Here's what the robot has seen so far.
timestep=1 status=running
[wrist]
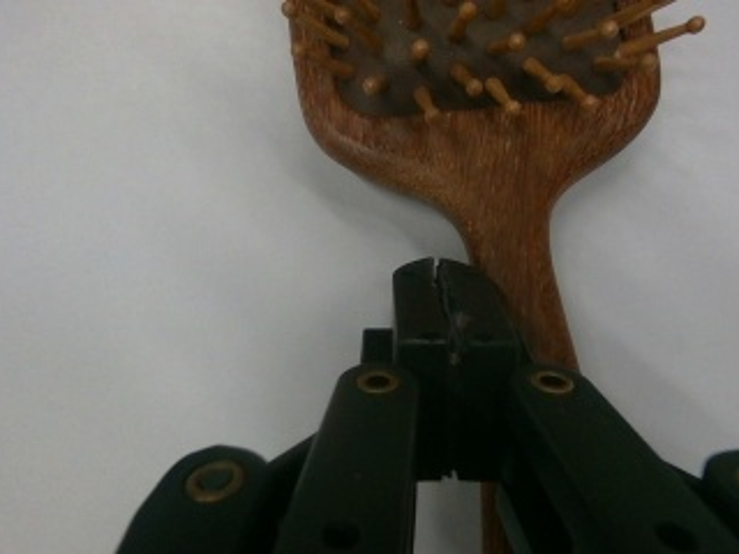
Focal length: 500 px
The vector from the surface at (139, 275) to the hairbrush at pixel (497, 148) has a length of 8 cm.
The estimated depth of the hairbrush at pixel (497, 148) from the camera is 11 cm.
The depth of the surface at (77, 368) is 11 cm.
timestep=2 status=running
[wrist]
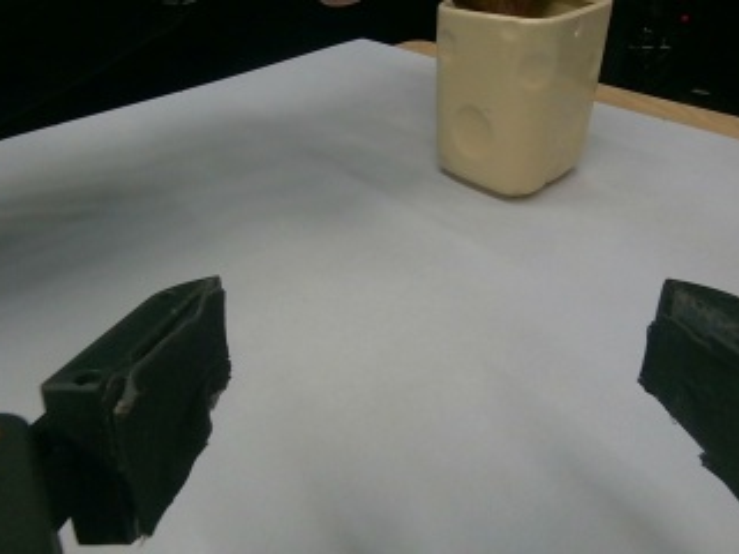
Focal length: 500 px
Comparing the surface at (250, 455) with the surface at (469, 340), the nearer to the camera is the surface at (250, 455).
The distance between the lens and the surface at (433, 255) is 29 cm.
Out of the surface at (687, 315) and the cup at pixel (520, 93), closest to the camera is the surface at (687, 315).
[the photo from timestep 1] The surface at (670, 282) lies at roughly 11 cm from the camera.
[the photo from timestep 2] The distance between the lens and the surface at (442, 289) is 26 cm.
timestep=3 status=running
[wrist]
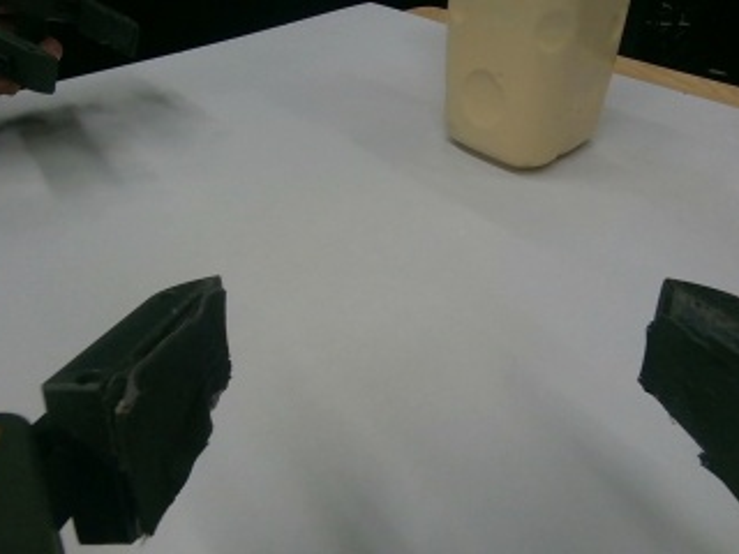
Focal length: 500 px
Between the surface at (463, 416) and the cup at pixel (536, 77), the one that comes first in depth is the surface at (463, 416).
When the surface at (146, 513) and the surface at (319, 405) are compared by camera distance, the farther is the surface at (319, 405).
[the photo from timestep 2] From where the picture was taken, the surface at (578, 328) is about 23 cm away.
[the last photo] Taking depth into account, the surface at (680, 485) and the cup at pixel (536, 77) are 20 cm apart.
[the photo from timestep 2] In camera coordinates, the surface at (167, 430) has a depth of 7 cm.
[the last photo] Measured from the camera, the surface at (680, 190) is 28 cm away.
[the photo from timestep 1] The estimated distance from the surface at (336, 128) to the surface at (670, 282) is 8 cm.
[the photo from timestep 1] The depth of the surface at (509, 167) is 11 cm.
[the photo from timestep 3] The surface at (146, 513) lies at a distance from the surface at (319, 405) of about 13 cm.
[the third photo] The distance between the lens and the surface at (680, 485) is 16 cm.
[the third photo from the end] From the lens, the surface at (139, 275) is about 12 cm away.
